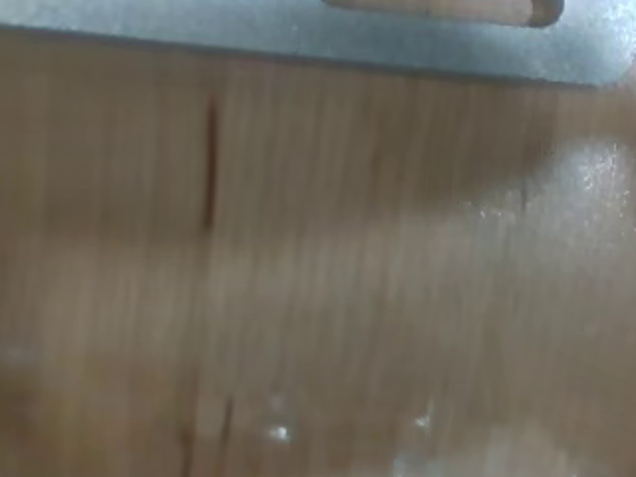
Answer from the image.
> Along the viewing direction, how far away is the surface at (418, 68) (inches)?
Approximately 6.2 inches.
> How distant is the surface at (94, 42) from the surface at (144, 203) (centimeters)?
Approximately 2.1 centimeters.
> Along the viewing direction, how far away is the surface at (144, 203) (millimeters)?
Approximately 160 millimeters.
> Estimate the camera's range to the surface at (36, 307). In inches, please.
Approximately 6.3 inches.
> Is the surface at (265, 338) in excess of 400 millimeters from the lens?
No.
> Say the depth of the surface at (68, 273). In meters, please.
Approximately 0.160 meters.
